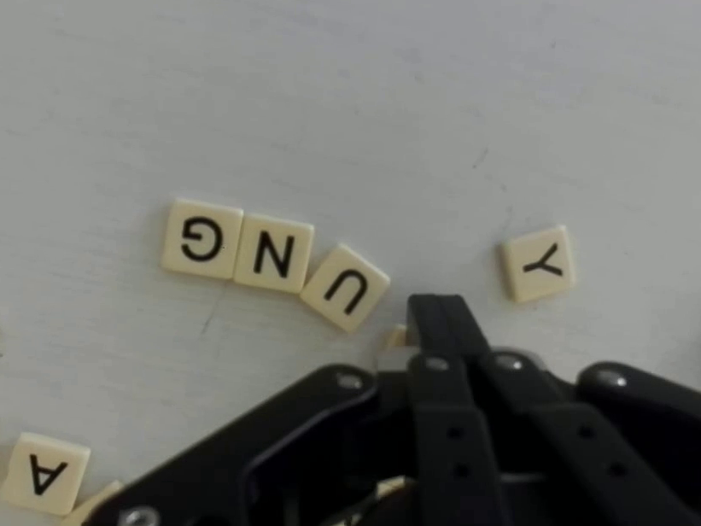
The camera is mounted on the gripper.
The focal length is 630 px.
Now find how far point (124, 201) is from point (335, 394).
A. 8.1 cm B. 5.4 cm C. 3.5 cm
A.
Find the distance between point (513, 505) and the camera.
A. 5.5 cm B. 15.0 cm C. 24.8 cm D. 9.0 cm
D.
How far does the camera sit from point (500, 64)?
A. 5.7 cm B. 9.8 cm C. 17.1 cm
C.
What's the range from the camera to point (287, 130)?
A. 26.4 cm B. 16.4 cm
B.
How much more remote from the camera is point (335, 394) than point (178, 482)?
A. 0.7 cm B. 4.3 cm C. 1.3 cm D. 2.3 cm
D.
